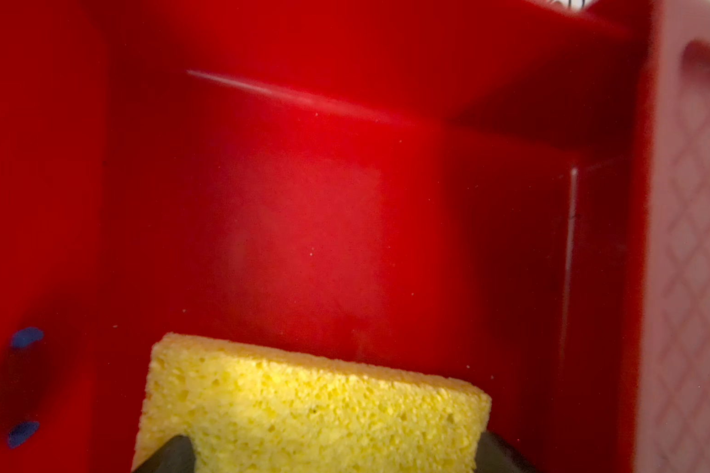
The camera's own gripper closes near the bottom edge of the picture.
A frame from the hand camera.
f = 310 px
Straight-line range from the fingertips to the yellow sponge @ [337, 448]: 1 mm.
